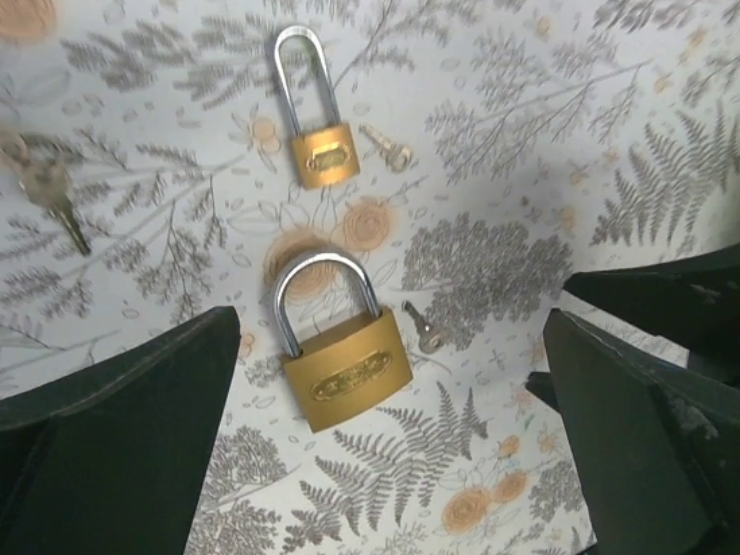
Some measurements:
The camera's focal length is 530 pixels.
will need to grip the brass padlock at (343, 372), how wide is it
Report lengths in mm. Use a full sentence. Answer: Side to side, the width of the brass padlock at (343, 372) is about 61 mm.
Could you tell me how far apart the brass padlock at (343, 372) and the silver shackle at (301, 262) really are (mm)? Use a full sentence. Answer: Measured in 3D, the distance from the brass padlock at (343, 372) to the silver shackle at (301, 262) is 67 mm.
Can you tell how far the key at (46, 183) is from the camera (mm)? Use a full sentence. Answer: The key at (46, 183) appears at a camera distance of 218 mm.
